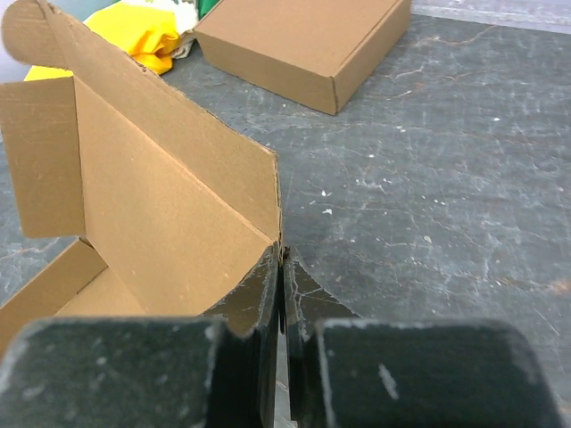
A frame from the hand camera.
From the viewpoint of this photo, the spot at pixel column 505, row 74 is 0.432 m away.
From the viewpoint of this photo, the spot at pixel column 545, row 43 is 0.439 m away.
From the viewpoint of this photo, the spot at pixel column 562, row 333 is 0.299 m away.
From the viewpoint of this photo, the spot at pixel column 257, row 251 is 0.170 m away.
From the viewpoint of this photo, the spot at pixel column 303, row 243 is 0.392 m away.
From the viewpoint of this photo, the spot at pixel column 374, row 285 is 0.354 m away.
